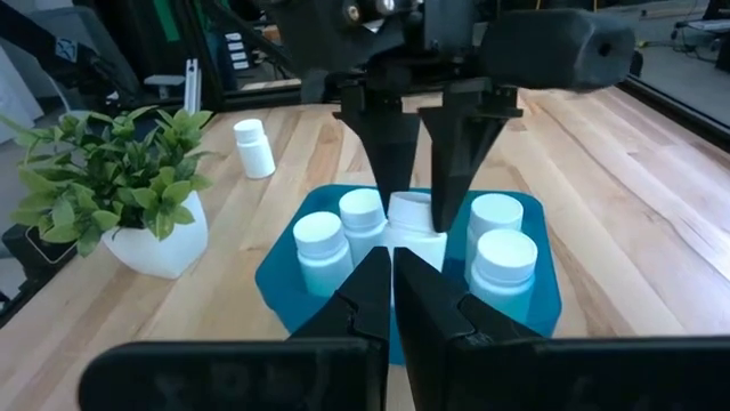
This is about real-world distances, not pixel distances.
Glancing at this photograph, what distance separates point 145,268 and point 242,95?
0.503 metres

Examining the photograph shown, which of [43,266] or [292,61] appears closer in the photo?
[292,61]

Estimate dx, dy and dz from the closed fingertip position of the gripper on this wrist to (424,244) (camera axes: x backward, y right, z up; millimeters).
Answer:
(-110, 26, -6)

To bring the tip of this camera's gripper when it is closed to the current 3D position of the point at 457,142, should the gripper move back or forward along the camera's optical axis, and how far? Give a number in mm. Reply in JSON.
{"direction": "forward", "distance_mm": 81}

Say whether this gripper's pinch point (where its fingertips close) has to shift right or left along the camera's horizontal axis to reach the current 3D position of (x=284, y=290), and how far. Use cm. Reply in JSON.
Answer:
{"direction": "left", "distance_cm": 6.3}

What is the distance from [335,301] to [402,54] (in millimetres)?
153

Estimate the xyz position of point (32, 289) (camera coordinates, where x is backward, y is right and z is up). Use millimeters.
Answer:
(-354, -318, -84)

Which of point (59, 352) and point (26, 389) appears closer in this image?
point (26, 389)

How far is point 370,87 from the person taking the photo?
0.213 metres

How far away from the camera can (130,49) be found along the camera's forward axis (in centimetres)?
279.9

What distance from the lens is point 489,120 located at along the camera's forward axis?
19.3 cm

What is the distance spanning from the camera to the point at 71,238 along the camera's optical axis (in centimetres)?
25.5

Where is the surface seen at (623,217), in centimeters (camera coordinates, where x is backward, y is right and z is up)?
(-34.6, 24.5, -1.4)

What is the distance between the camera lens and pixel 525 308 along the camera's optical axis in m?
0.226

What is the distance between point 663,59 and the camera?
3114 mm

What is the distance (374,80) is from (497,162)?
0.295 metres

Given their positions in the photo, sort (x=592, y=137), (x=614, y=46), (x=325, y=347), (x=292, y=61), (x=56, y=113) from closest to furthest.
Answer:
(x=325, y=347) < (x=614, y=46) < (x=292, y=61) < (x=592, y=137) < (x=56, y=113)

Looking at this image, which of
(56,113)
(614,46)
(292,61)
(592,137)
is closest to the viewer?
(614,46)

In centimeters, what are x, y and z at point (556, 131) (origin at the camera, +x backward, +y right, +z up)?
(-50.2, 26.3, 9.6)

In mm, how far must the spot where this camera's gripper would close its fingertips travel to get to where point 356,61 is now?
91

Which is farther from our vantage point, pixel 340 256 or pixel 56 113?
pixel 56 113

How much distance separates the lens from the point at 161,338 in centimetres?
29.2

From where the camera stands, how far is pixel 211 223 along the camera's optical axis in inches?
16.47

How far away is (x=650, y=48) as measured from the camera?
341.0cm

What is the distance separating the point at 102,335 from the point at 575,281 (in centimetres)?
38.4

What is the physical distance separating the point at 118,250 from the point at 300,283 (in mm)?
175

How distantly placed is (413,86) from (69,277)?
38.5 cm
